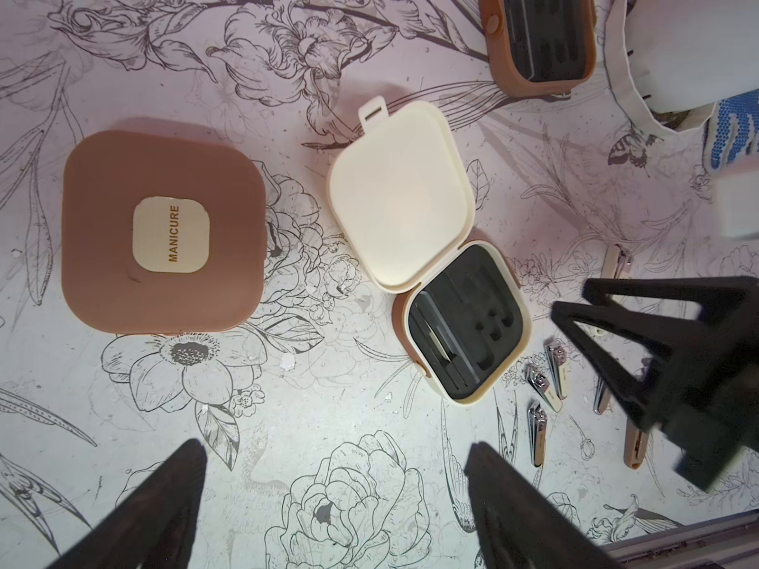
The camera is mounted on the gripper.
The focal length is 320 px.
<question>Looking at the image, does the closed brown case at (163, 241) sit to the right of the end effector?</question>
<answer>No.</answer>
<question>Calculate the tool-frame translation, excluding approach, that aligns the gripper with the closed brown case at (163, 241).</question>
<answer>4.0 in left / 0.9 in up.</answer>
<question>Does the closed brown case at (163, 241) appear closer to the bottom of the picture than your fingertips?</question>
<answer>No.</answer>
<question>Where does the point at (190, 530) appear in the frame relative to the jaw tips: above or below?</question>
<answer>Below.</answer>
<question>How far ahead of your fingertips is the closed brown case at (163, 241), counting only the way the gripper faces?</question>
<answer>4.5 in.</answer>
